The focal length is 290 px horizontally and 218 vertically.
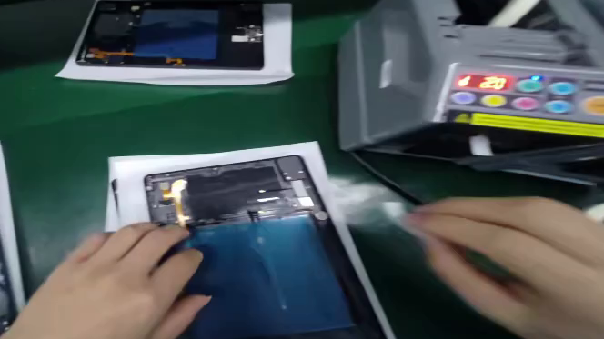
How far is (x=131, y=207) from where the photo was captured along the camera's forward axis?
0.797ft

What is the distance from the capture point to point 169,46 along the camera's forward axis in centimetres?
33.0

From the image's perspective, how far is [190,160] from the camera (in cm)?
27.4

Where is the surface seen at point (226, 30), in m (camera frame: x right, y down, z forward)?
(-0.089, -0.241, 0.362)

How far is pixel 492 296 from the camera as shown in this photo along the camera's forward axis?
207mm

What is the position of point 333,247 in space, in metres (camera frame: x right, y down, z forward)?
(0.021, 0.086, 0.292)

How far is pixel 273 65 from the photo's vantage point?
0.36 metres

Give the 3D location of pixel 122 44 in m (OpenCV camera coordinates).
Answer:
(-0.217, -0.214, 0.309)

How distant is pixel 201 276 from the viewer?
25.0cm

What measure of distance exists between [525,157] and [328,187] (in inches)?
5.72

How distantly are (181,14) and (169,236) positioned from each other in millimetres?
387

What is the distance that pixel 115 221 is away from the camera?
0.24m

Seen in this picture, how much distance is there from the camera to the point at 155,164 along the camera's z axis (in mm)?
260

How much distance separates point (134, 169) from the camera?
25.3cm
